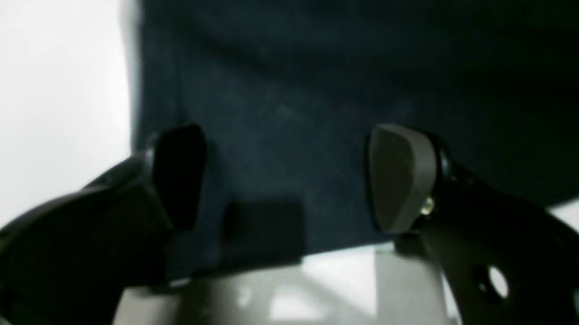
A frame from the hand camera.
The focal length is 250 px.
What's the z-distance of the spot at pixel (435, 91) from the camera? 4.5 in.
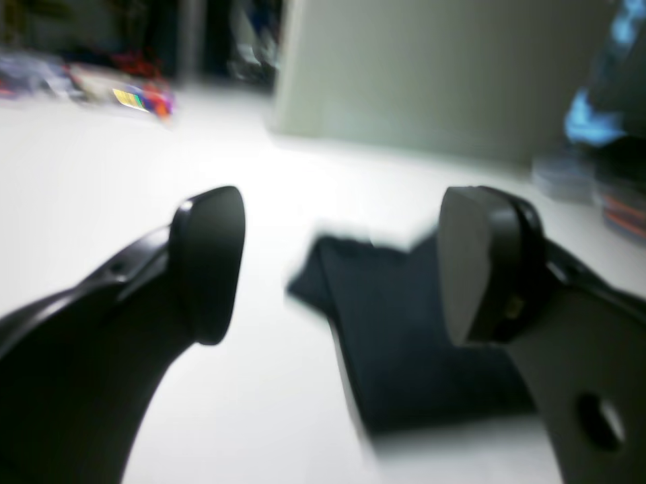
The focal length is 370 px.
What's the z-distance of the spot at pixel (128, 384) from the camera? 2.7 in.
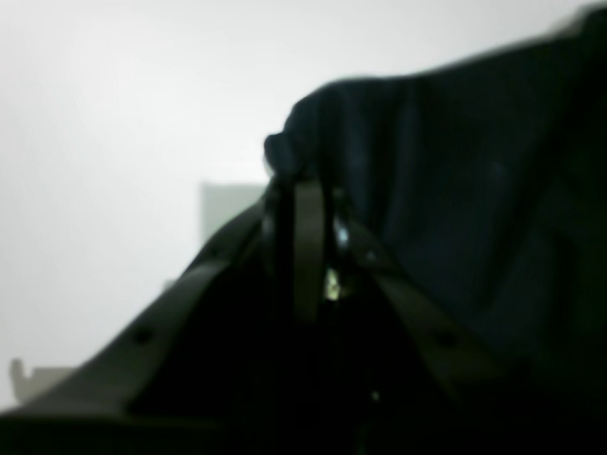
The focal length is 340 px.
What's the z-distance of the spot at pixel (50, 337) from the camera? 6.5 in.
